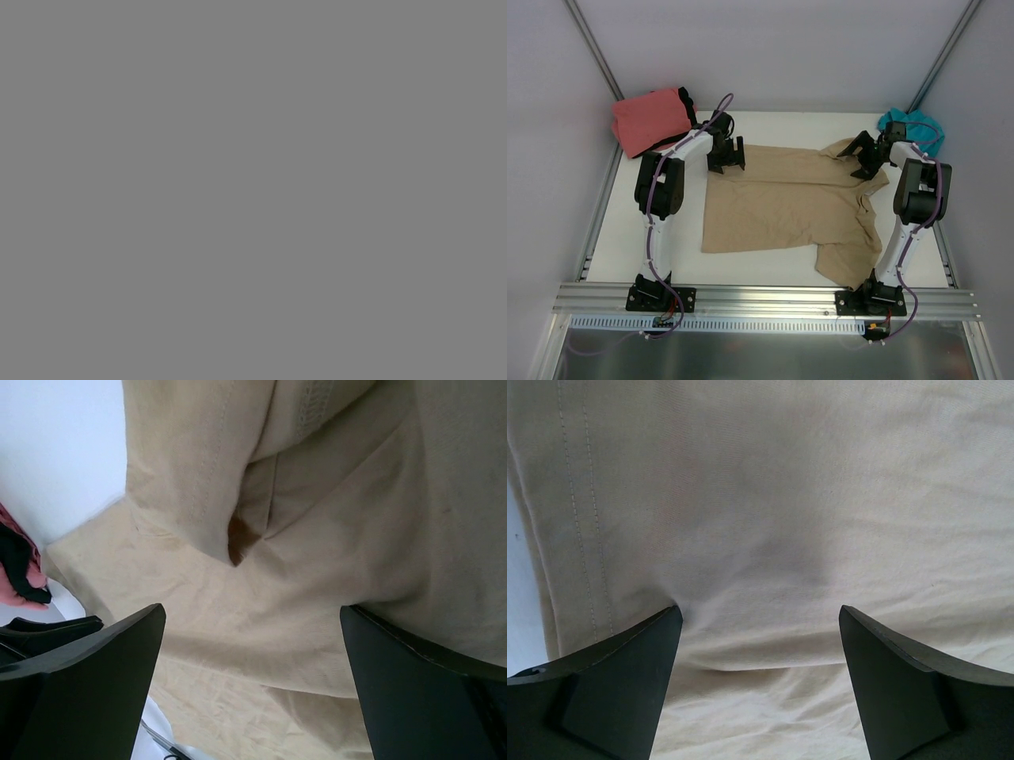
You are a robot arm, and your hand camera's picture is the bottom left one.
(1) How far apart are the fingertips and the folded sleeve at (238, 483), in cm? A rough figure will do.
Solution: 6 cm
